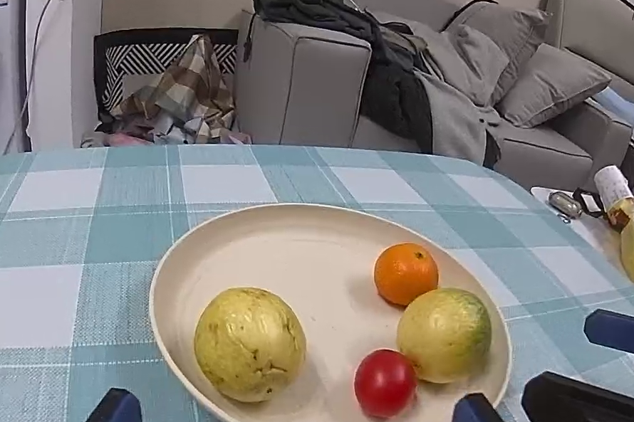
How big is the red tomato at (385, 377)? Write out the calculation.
Physical size ~ 3.1 cm
Edge pixels: (385, 349), (385, 418)
Size in pixels = 418 - 349 = 69 px
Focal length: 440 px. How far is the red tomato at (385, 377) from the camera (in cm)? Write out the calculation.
Distance = focal length * physical size / size in pixels = 440 * 3.1 / 69 = 19.8 cm
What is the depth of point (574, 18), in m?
1.503
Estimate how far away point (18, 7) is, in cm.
75.9
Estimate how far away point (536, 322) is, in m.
0.283
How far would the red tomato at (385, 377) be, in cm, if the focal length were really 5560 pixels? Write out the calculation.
Distance = focal length * physical size / size in pixels = 5560 * 3.1 / 69 = 249.8 cm
